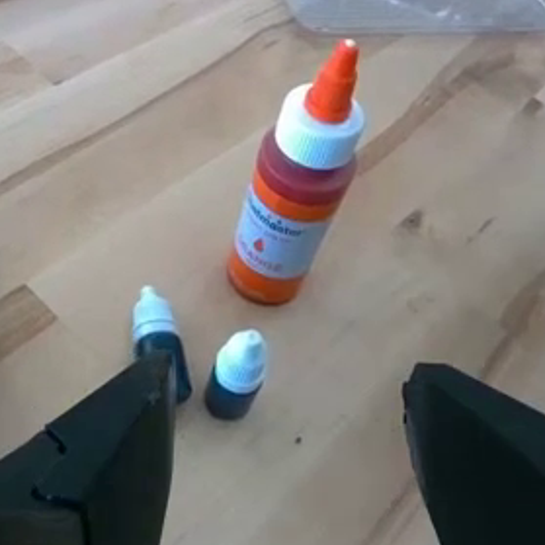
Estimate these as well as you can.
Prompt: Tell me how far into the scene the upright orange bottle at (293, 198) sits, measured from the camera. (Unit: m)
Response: 0.239

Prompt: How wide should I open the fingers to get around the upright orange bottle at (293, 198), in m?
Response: 0.036

